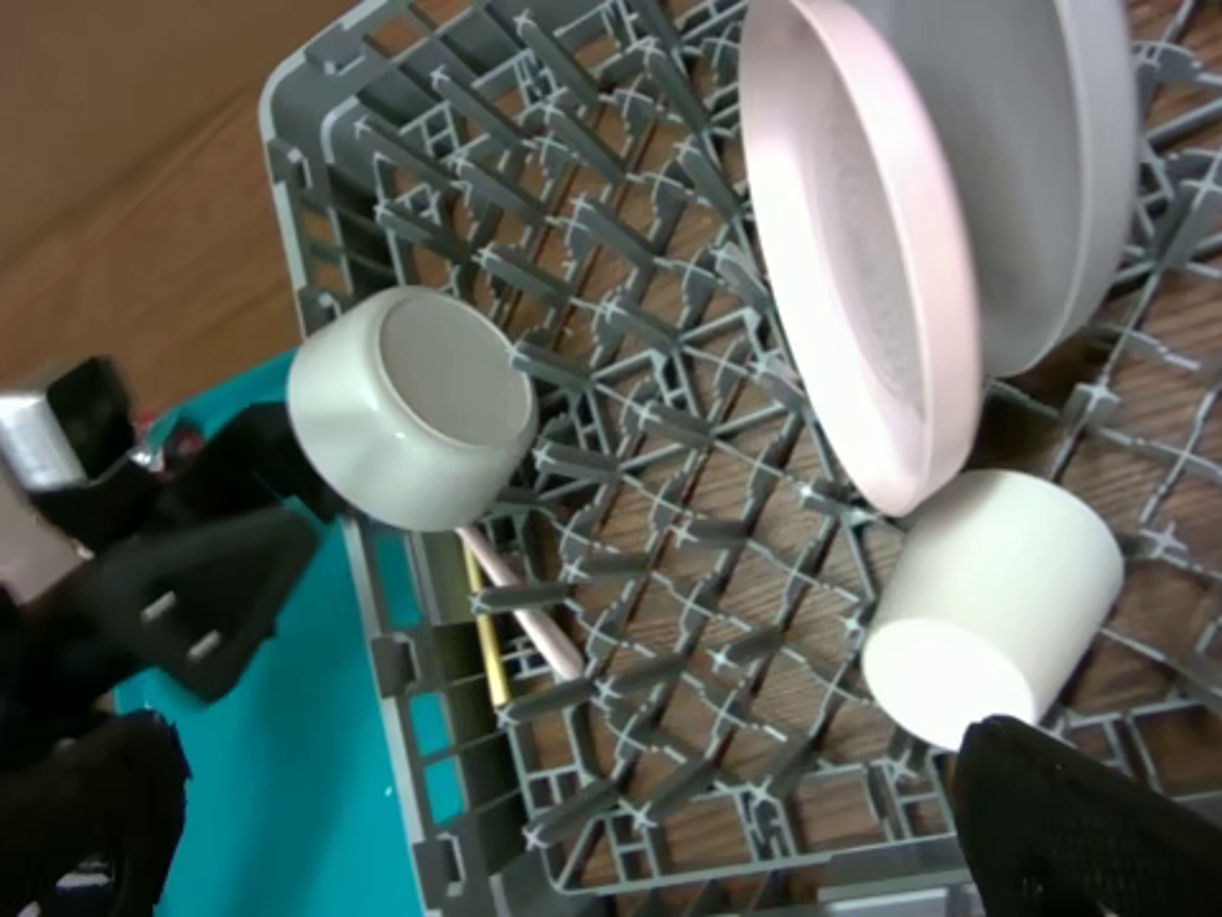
(1) How long is the small white cup at (1009, 576) at its longest point, in meters? Leave out the unit.
Solution: 0.102
(2) How do the pale pink plate at (861, 225) and the small white cup at (1009, 576) compare, which is closer to the camera?
Solution: small white cup
(3) Estimate the true distance between the pale pink plate at (861, 225) and the small white cup at (1009, 576). Use meters. Leave out the unit.
Solution: 0.153
